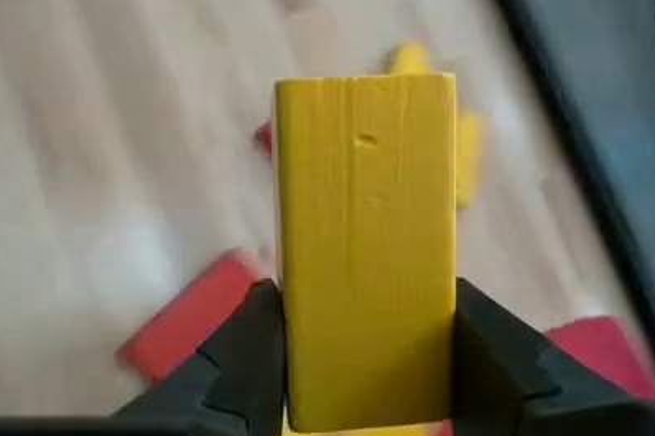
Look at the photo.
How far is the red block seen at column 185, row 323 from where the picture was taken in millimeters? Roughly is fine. Its depth is about 267 millimeters.
